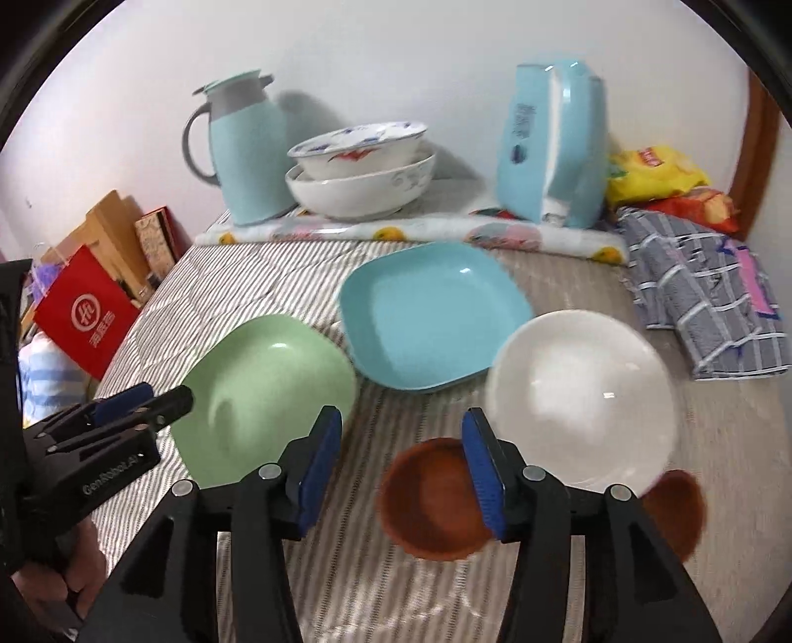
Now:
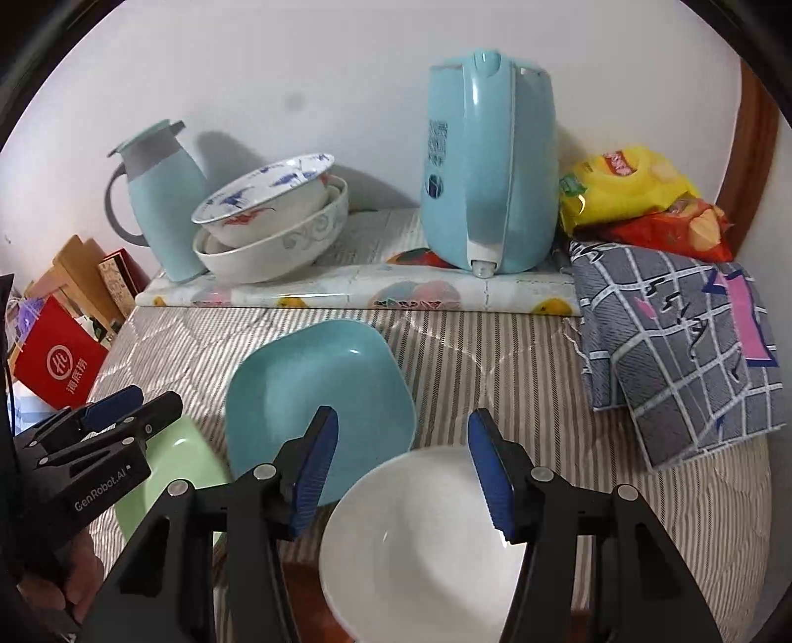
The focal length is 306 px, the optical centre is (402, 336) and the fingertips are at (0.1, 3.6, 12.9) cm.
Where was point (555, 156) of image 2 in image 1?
[606, 143]
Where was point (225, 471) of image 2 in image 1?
[348, 362]
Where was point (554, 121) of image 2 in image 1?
[607, 118]
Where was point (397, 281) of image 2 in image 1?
[489, 222]
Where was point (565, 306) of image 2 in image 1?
[617, 254]
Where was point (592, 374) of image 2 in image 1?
[644, 302]
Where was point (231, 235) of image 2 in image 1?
[336, 169]
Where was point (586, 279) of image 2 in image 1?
[634, 231]
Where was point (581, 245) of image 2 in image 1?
[628, 208]
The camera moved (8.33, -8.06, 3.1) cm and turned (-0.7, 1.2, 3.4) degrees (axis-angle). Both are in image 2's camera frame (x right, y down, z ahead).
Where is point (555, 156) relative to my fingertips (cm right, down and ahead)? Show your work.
Match in image 1: (606, 143)
Lens distortion: too large to triangulate
Estimated depth ≈ 21.2 cm
Right of the camera ≈ 13.6 cm
Down from the camera ≈ -16.1 cm
Offset = (right, down, depth) − fingertips = (13.6, -16.1, 21.2) − (0.1, 3.6, 12.9) = (13.5, -19.7, 8.3) cm
Between the fingers? no
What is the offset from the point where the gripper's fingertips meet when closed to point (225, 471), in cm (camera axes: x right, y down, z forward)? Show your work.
Match in image 1: (348, 362)
Lens distortion: too large to triangulate
Estimated depth ≈ 17.7 cm
Right of the camera ≈ -12.7 cm
Down from the camera ≈ 9.7 cm
Offset = (right, down, depth) − fingertips = (-12.7, 9.7, 17.7) − (0.1, 3.6, 12.9) = (-12.8, 6.1, 4.8) cm
Between the fingers? no
